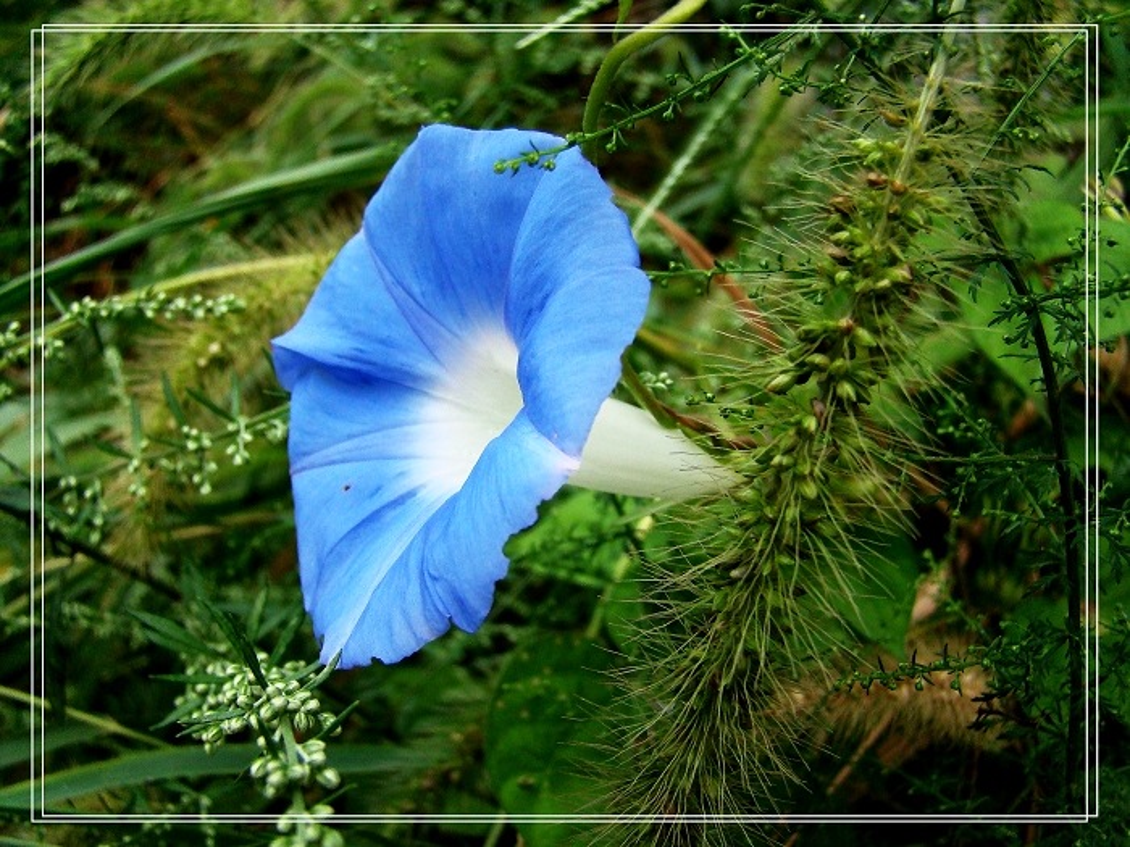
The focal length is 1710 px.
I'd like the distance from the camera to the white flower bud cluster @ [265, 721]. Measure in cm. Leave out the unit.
18.5
